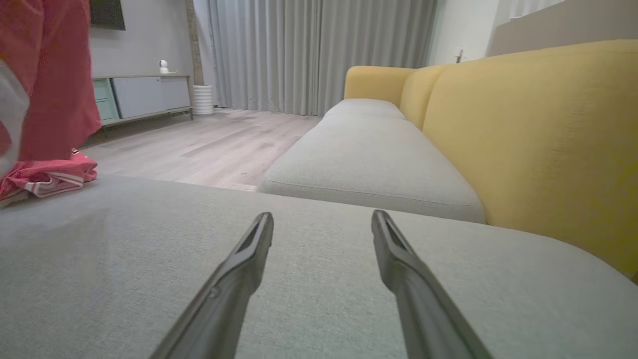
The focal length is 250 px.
**Question:** Is pixel (x=510, y=36) in excess of 0.54 m from the lens?
**Answer:** yes

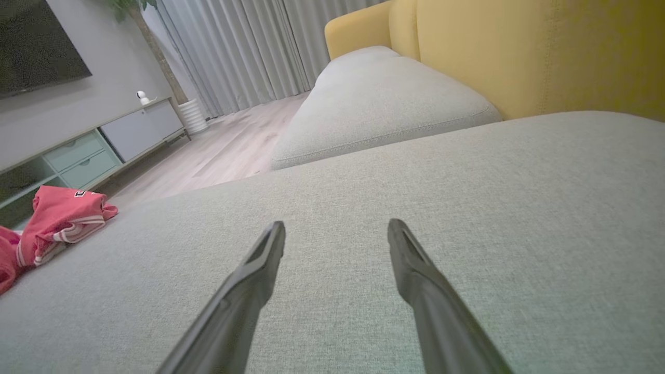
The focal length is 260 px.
**Question:** Is pixel (x=596, y=75) in excess of 0.92 m from the lens?
**Answer:** no

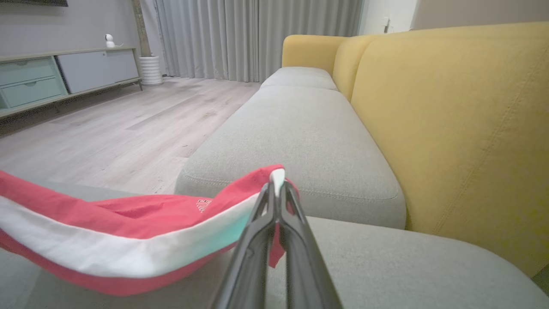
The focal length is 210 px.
**Question:** Is pixel (x=159, y=96) in excess of 1 m from the lens?
**Answer:** yes

